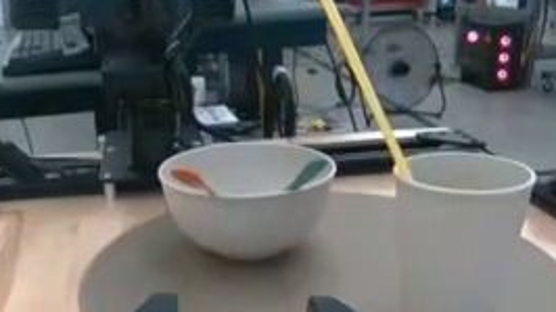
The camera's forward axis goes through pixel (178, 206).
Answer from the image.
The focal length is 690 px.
Prompt: Please provide the camera-relative position of the cup as an (x, y, z) triple in cm, using the convention x right, y down, z forward.
Response: (16.2, -0.7, 39.3)

